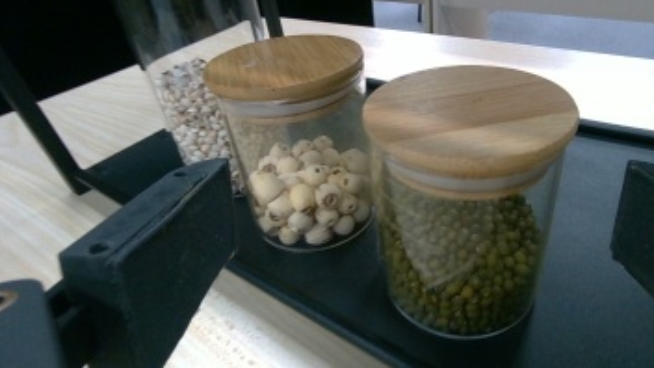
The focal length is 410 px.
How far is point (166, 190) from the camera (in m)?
0.077
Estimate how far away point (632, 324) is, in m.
0.188
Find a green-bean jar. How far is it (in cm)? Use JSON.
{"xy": [465, 209], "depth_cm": 14.7}
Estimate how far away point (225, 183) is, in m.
0.089
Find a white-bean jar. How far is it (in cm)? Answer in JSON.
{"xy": [294, 145], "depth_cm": 20.4}
